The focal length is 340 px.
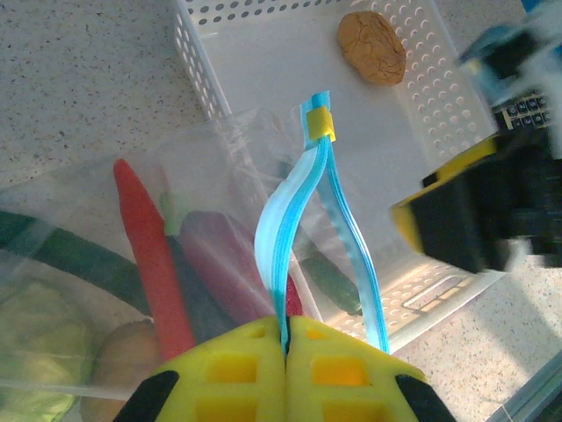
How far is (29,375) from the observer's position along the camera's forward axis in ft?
0.681

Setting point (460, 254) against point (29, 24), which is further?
point (29, 24)

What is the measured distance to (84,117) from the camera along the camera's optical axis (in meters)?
0.291

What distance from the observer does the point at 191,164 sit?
0.312 m

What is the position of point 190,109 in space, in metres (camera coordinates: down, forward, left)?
(-0.096, 0.324, 0.085)

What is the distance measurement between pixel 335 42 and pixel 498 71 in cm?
25.0

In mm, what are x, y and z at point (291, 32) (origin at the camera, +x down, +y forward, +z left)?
(-195, 372, -11)

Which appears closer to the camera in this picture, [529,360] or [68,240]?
[68,240]

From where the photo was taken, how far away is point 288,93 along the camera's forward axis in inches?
14.11

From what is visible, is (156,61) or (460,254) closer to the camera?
(460,254)

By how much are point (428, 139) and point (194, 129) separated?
0.906ft

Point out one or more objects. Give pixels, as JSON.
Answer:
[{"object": "red chili", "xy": [150, 255]}, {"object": "light-blue zipper", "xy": [291, 211]}]

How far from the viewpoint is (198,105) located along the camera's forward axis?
32.7cm

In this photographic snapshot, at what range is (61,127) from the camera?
283mm

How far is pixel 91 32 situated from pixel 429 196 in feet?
1.043

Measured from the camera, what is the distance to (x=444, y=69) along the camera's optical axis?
36.7cm

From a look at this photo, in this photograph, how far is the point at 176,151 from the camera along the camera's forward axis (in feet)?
1.021

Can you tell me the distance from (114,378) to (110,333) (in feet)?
0.118
